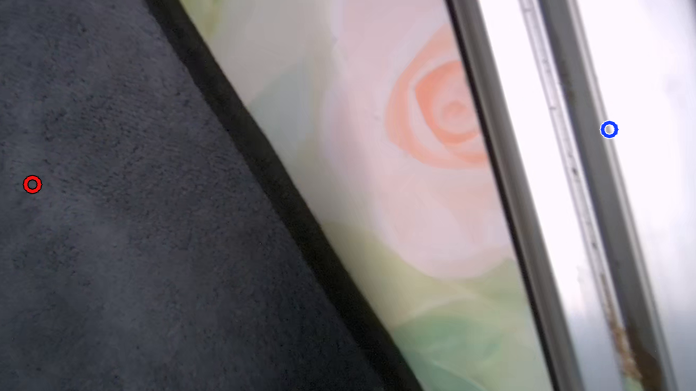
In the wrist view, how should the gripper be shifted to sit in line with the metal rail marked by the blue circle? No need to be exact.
6 cm right, 6 cm up
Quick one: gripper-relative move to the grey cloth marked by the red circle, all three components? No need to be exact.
11 cm left, 3 cm up, 5 cm forward
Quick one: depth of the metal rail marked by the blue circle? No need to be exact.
8 cm
